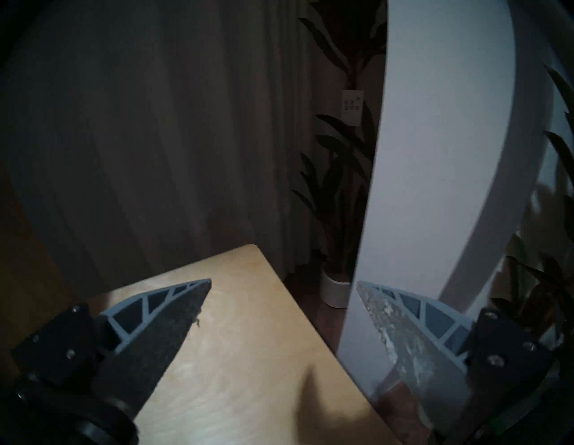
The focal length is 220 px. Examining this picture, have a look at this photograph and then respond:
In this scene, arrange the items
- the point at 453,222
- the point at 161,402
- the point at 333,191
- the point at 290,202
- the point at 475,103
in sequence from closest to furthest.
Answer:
the point at 475,103 → the point at 161,402 → the point at 453,222 → the point at 333,191 → the point at 290,202

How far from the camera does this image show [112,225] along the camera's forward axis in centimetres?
83.2

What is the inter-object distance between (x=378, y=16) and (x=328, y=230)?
0.857 m

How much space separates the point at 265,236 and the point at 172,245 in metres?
0.461

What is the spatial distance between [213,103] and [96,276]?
3.061 feet

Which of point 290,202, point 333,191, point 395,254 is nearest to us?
point 395,254

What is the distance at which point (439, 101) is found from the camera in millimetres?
271

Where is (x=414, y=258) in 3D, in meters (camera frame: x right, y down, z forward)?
(0.253, 0.073, 0.404)

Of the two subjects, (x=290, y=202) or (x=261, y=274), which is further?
(x=290, y=202)

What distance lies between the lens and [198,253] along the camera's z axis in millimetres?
1055

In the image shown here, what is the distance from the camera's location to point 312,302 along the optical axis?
1.240 m

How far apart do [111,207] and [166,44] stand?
64.9cm

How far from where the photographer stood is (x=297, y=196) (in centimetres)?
114.1

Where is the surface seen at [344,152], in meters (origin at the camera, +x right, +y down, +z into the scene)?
(0.219, -0.246, 0.774)

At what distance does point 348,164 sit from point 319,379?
0.700 meters

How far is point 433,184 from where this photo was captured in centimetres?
32.6

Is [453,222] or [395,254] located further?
[395,254]

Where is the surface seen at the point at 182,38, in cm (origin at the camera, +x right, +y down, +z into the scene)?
(-35.1, -63.4, 64.5)

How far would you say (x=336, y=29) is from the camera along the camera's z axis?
62.1 centimetres

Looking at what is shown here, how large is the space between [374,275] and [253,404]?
0.390 m

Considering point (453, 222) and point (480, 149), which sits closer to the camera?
point (480, 149)

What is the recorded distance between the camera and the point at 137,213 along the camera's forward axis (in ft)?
2.805

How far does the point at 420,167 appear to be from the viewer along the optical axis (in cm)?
33.7
